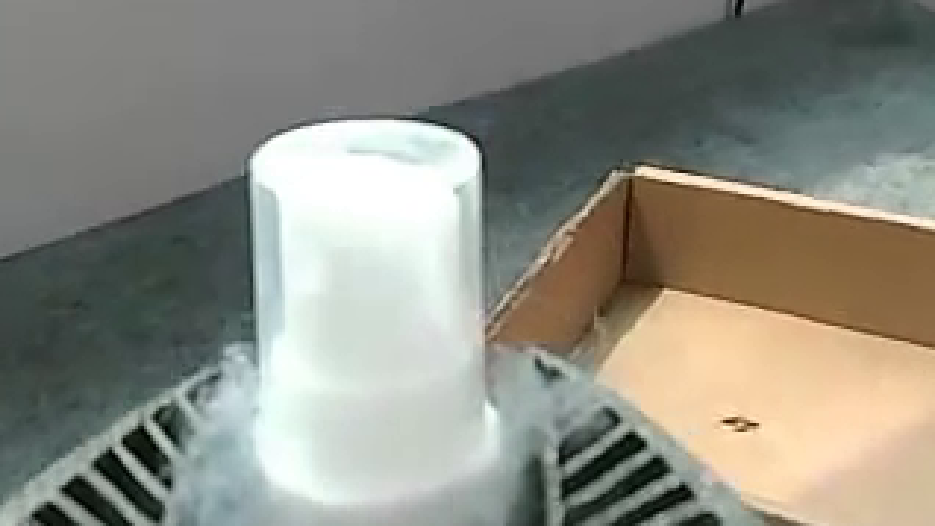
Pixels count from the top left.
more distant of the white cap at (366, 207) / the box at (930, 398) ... the box
